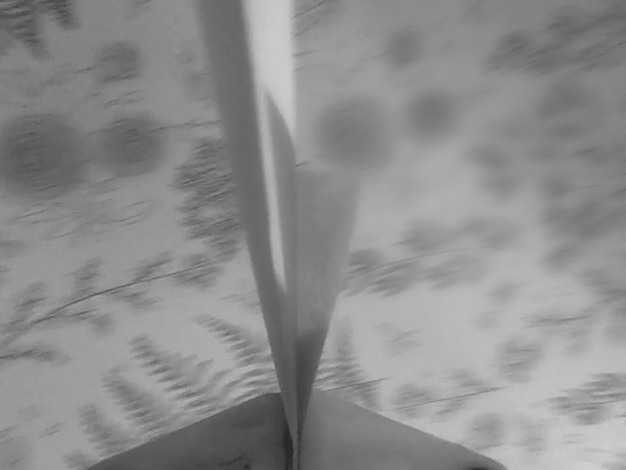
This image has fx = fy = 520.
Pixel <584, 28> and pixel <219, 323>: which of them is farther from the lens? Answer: I'd go with pixel <584, 28>.
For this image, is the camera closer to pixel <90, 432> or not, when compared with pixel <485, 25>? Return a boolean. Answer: true
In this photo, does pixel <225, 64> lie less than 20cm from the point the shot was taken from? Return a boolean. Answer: false
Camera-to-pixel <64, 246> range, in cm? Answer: Depth: 22.5cm.
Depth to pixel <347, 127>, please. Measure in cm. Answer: I'd say 25.5cm.
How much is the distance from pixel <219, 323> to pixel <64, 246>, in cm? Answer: Around 7.8cm, point to point.
